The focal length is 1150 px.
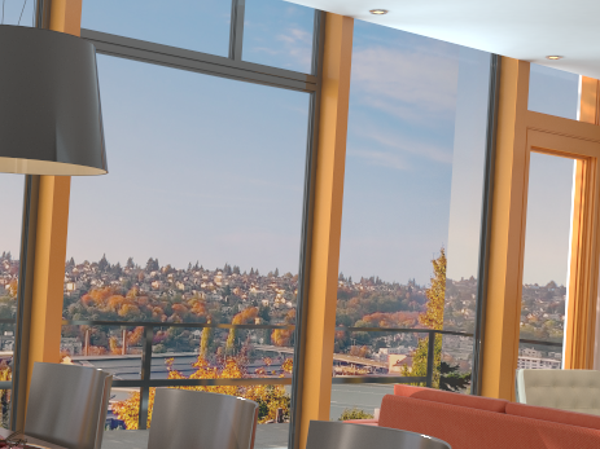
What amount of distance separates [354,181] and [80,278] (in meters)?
2.41

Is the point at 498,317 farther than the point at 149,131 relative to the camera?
Yes

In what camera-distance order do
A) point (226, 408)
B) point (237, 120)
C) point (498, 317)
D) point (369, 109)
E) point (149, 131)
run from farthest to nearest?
1. point (498, 317)
2. point (369, 109)
3. point (237, 120)
4. point (149, 131)
5. point (226, 408)

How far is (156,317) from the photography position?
7.22 metres

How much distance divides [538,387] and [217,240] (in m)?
2.27

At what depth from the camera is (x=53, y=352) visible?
21.3ft

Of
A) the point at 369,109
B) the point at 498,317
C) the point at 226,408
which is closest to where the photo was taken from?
the point at 226,408

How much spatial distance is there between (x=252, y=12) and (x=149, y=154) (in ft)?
4.24

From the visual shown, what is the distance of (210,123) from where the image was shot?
24.6 ft

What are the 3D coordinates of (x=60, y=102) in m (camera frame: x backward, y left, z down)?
(-2.92, 0.62, -0.32)

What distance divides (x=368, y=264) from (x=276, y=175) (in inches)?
43.6

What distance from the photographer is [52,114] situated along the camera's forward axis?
290 centimetres

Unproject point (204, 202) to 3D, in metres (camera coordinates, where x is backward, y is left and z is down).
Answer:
(-7.48, 0.63, -0.14)

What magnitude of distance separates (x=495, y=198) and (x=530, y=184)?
0.42m

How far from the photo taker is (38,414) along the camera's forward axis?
13.5 feet

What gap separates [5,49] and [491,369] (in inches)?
277

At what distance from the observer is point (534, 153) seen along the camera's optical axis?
9721mm

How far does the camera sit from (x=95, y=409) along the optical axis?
401cm

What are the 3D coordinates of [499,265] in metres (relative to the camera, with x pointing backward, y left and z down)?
(-9.36, -1.57, 0.33)

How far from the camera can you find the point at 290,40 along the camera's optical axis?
799 cm

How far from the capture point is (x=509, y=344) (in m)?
9.36

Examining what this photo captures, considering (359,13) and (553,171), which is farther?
(553,171)

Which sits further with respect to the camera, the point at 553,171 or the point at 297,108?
the point at 553,171
